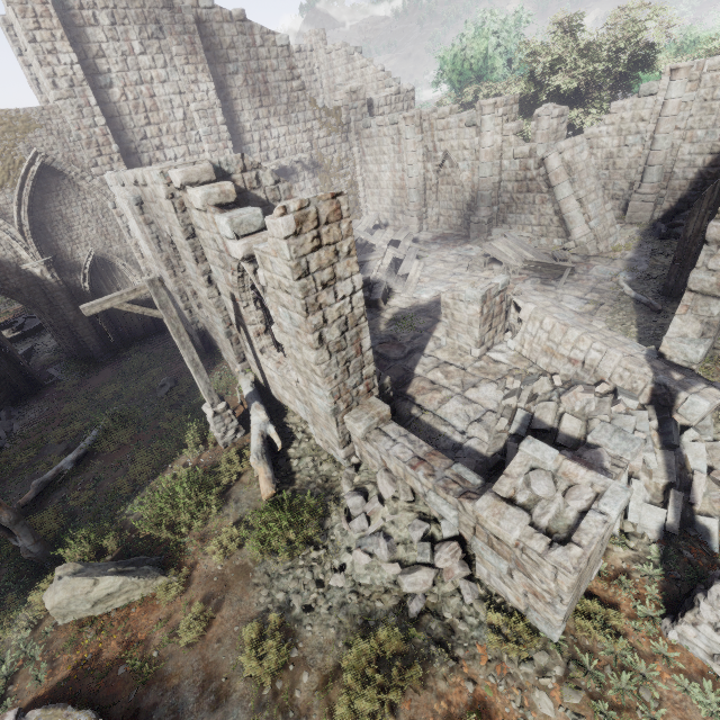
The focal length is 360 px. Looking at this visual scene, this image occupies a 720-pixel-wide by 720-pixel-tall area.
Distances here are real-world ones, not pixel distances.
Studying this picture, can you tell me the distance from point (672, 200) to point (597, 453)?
17.3 m

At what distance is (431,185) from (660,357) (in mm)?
15713

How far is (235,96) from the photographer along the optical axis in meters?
17.8

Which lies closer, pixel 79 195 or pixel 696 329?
pixel 696 329

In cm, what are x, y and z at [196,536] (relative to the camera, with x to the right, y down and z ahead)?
(-348, 375, 766)

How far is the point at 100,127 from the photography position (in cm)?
1484

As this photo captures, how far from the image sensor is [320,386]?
23.5 feet

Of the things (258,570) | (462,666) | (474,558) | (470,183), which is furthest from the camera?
(470,183)

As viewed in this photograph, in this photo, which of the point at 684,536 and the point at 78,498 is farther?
the point at 78,498

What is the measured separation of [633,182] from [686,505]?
1761cm

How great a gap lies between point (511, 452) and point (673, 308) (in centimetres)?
820

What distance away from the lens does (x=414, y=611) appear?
220 inches

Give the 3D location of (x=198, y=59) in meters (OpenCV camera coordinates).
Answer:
(-7.19, -13.40, 16.03)

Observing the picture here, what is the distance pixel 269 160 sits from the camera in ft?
65.3

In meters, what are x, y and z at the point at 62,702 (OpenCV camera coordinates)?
(-4.64, 5.34, 5.61)

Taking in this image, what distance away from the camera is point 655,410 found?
24.2 ft

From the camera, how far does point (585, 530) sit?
4277 millimetres

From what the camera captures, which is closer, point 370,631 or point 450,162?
point 370,631

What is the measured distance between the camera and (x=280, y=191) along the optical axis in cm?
1080

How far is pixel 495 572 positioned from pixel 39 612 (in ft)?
27.3

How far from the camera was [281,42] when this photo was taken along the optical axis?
1825 cm

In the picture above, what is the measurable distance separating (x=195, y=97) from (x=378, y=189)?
11.2m

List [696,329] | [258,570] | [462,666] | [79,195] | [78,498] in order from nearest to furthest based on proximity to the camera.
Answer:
[462,666], [258,570], [696,329], [78,498], [79,195]
